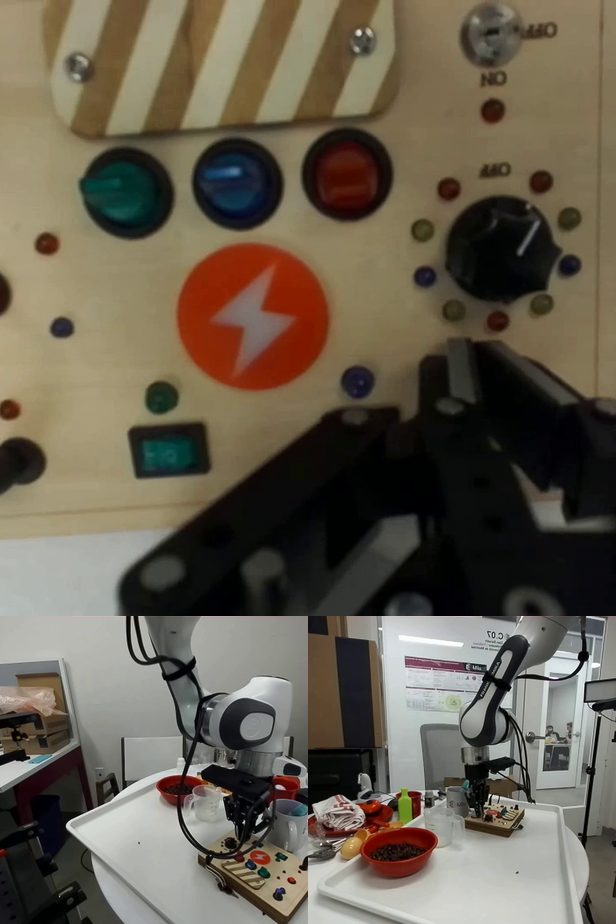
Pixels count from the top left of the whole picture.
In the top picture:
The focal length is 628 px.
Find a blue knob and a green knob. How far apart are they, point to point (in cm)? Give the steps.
Blue knob: pixel (235, 183), depth ~ 15.4 cm
Green knob: pixel (126, 193), depth ~ 15.4 cm
Difference in the image plane ~ 2.7 cm
Depth difference = 15.4 - 15.4 = 0.0 cm
Straight-line distance = sqrt(difference in the image plane**2 + depth difference**2) = sqrt(2.7**2 + 0.0**2) = 2.7 cm
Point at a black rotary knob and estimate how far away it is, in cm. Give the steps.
Position in the image: (499, 252)
Edges: (451, 229), (552, 270)
Span in pixels = sqrt((552 - 451)**2 + (270 - 229)**2) = 109 px
True span ~ 2.6 cm
Depth = focal length * true span / span in pixels = 628 * 2.6 / 109 = 15.0 cm
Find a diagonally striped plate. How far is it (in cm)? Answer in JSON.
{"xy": [221, 59], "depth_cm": 14.9}
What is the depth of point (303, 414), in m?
0.172
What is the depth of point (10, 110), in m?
0.158
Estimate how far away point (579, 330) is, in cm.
16.3
